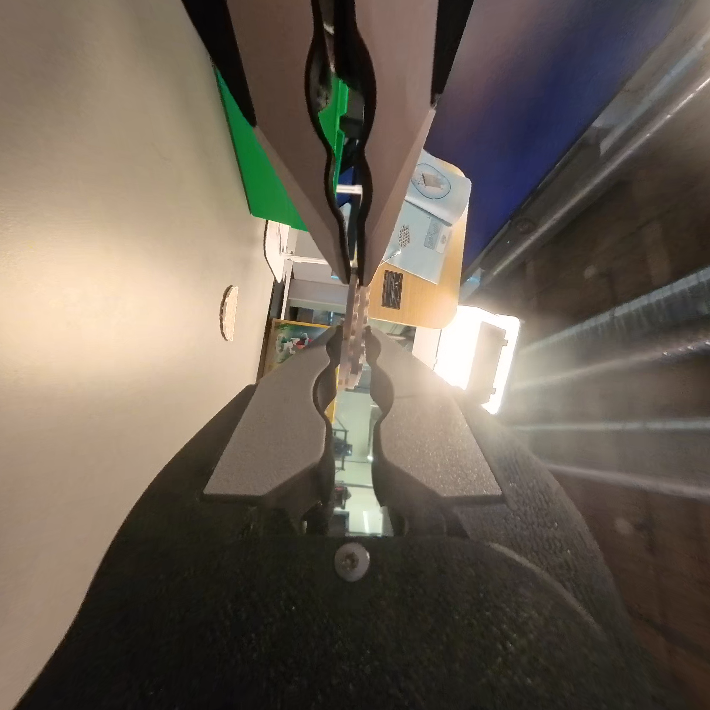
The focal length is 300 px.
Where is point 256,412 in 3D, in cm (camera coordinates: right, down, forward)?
(-2.8, 1.7, 8.6)

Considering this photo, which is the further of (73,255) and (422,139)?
(73,255)

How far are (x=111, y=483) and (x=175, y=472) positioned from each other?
157mm

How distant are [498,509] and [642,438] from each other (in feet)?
8.351

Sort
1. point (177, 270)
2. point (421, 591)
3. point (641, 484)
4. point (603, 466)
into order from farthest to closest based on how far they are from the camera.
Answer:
point (603, 466) → point (641, 484) → point (177, 270) → point (421, 591)

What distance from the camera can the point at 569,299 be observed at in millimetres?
2949

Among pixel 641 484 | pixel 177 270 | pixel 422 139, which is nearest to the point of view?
pixel 422 139

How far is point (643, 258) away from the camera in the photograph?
7.719ft

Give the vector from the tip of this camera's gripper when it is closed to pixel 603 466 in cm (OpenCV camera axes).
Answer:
(173.5, 78.9, 192.5)

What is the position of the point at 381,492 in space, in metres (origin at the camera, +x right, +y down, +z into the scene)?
(0.007, 0.036, 0.079)

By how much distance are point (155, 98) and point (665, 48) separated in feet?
11.259

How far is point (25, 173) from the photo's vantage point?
4.35 inches

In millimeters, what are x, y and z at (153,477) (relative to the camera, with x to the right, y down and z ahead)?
(-151, 91, 222)

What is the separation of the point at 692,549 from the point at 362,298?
3.234 meters

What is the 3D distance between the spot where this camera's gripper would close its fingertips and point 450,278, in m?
0.524

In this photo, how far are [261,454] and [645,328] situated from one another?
2.514 m

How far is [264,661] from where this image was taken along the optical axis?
40mm

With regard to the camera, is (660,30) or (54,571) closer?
(54,571)

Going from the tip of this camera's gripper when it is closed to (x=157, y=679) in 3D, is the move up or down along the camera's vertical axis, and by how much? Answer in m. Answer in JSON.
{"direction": "down", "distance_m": 0.056}

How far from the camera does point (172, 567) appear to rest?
0.053 meters

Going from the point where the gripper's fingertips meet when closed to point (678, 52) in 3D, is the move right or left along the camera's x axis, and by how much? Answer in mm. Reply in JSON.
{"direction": "right", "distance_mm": 2080}

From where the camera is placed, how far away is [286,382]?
9.7 cm

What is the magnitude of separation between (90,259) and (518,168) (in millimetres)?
1871

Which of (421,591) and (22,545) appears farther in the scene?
(22,545)

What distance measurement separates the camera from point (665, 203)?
2151 mm

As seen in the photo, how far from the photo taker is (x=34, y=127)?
0.111 metres

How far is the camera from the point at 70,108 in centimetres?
12.4
